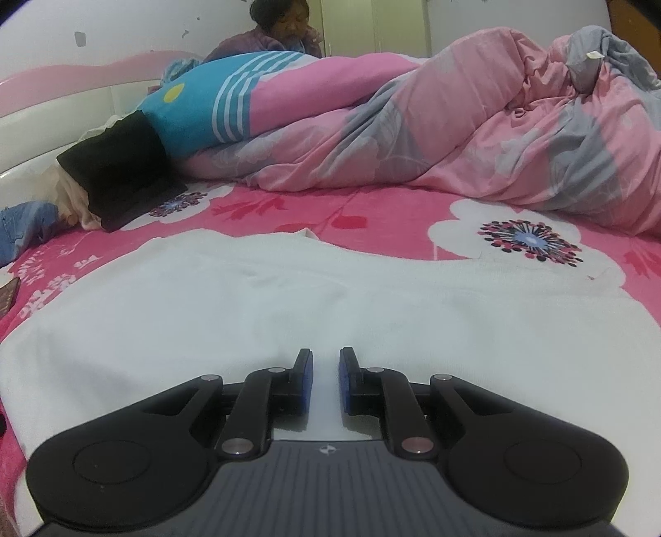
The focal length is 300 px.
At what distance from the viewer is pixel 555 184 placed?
0.333 meters

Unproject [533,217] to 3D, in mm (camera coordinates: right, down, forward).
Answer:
(289, -93, 357)

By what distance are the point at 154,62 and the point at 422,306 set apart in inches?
59.16

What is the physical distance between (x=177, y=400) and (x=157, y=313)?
12.1 cm

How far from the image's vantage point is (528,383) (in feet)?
0.354

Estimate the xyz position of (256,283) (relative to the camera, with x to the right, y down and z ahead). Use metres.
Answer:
(-0.048, 0.001, 0.205)

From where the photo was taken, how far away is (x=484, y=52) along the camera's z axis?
1.237 ft

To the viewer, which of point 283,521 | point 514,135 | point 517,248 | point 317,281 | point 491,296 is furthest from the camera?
point 514,135

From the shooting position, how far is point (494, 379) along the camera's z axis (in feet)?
0.371

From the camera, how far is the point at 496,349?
12.9 cm

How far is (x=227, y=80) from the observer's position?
50.0 cm

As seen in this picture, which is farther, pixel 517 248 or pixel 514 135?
pixel 514 135

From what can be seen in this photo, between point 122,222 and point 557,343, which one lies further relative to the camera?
point 122,222

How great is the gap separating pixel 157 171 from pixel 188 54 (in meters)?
1.057

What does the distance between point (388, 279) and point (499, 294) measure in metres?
0.074

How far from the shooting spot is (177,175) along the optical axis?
2.105 feet

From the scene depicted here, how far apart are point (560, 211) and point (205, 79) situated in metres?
0.714

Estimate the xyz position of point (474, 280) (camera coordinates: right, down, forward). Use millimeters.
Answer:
(98, -2, 189)

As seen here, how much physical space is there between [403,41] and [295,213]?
2.002 m

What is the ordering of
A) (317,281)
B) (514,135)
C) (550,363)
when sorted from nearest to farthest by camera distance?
1. (550,363)
2. (317,281)
3. (514,135)

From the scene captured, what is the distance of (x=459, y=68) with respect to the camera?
386mm

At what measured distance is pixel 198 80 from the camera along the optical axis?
520 mm

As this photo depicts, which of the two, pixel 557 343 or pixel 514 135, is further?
pixel 514 135
